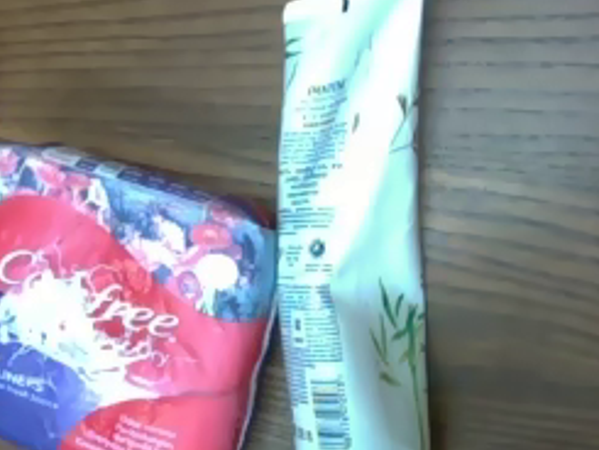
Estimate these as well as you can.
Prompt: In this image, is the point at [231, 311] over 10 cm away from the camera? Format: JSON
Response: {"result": true}

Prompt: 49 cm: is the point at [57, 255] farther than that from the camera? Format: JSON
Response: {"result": false}

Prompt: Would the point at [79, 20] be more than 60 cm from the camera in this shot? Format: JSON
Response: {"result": false}

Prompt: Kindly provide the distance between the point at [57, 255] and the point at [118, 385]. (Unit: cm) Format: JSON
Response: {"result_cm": 5.5}

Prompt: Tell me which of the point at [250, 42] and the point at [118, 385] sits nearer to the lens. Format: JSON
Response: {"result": "point at [118, 385]"}

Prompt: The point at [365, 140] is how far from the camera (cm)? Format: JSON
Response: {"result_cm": 28.6}

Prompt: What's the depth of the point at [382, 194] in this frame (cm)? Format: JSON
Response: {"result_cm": 29.2}

